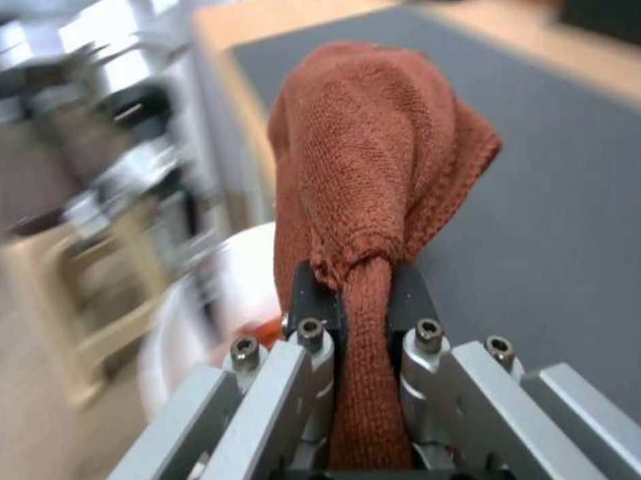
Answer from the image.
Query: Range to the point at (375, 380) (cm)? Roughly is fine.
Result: 9 centimeters.
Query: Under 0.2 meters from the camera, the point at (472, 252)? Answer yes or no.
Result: no
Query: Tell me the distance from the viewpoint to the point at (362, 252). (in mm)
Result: Its depth is about 107 millimeters.
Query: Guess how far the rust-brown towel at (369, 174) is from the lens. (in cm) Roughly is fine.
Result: Roughly 12 centimeters from the viewpoint.
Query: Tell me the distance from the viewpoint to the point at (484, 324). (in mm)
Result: Depth: 235 millimeters.
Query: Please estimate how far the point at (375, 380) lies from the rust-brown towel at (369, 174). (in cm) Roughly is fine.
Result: My estimate is 5 centimeters.
